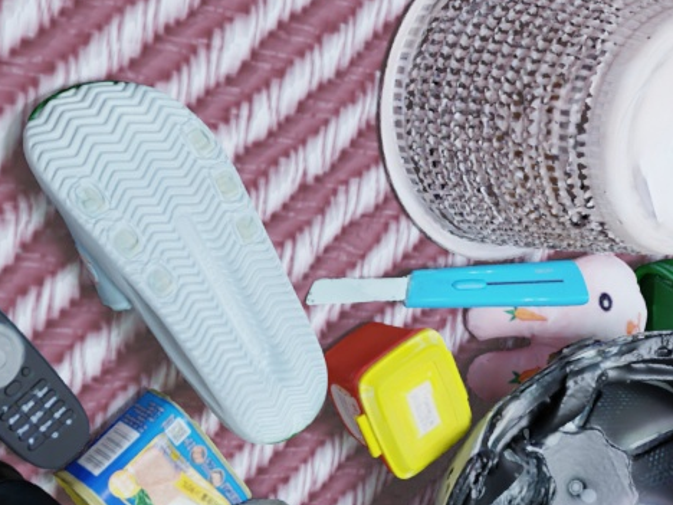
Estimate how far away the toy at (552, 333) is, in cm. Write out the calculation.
Opposite edges: (465, 377), (642, 292)
Physical size ≈ 15.0 cm
Apparent size = √((642 - 465)² + (377 - 292)²) = 196 px
Focal length ≈ 1320 px
Distance = focal length · physical size / apparent size = 1320 · 15.0 / 196 = 101.0 cm
